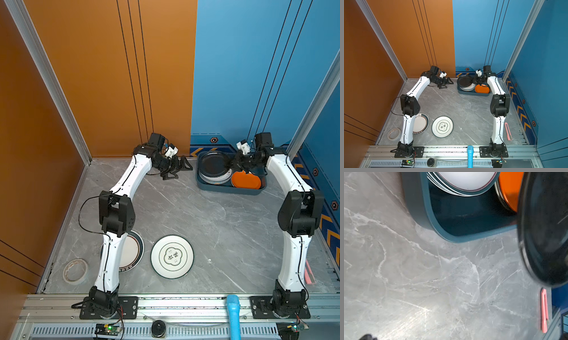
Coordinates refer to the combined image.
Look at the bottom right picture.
The spot at (401, 281) has a depth from the camera of 26.3 centimetres.
The spot at (409, 237) has a depth from the camera of 26.1 centimetres.
Of the pair the spot at (524, 188) and the spot at (345, 288), the one farther out is the spot at (345, 288).
The spot at (416, 228) lies at roughly 26.7 centimetres from the camera.
The estimated depth of the spot at (409, 208) from the camera is 23.6 centimetres.
In camera coordinates, the spot at (352, 323) has a depth of 23.0 centimetres.
The distance from the spot at (409, 237) to the spot at (409, 208) is 4.1 centimetres.
The vector from the spot at (401, 281) to the spot at (345, 288) has a length of 6.4 centimetres.
